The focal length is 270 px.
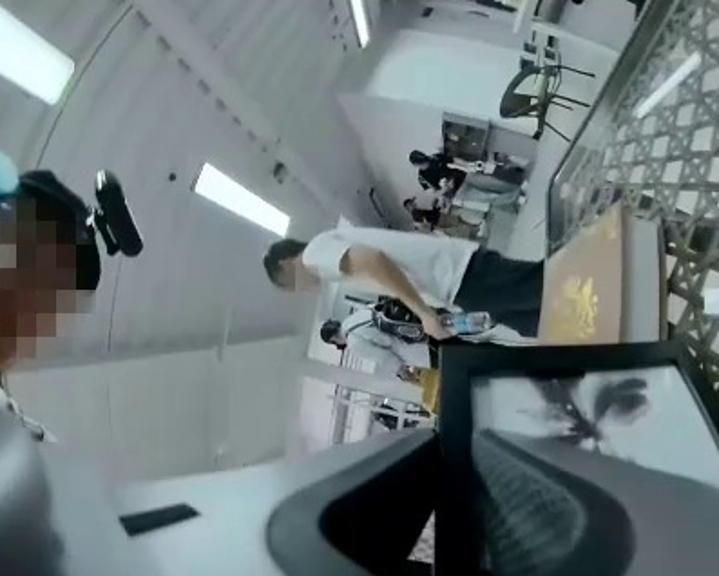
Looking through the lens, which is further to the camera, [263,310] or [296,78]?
[263,310]

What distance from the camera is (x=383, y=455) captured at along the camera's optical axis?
85 mm

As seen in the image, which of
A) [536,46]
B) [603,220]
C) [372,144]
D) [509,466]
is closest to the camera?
[509,466]

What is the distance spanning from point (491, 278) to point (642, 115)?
0.658 metres

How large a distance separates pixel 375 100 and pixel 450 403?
156.51 inches

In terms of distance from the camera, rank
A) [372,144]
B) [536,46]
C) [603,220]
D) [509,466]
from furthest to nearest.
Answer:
[372,144], [536,46], [603,220], [509,466]

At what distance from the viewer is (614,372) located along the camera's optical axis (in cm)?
9.2

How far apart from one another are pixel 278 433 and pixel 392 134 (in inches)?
185.31

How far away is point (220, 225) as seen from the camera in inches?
98.95

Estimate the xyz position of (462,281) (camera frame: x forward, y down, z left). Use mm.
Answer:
(822, -21, -323)

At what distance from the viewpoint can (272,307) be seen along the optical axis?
3.613 m

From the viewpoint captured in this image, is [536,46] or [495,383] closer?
[495,383]

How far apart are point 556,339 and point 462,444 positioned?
0.602ft

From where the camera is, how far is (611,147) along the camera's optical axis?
224 mm

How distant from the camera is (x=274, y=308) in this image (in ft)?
11.998

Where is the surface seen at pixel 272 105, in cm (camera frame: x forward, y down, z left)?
(258.1, -179.1, 97.3)

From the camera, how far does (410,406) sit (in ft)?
11.929

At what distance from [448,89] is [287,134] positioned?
202.0 centimetres

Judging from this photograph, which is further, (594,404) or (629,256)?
(629,256)

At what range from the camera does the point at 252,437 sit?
3411mm

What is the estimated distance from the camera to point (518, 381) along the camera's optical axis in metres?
0.107

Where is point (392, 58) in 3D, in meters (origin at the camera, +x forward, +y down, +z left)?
(3.168, -3.139, -0.218)

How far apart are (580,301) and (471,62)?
4.225m
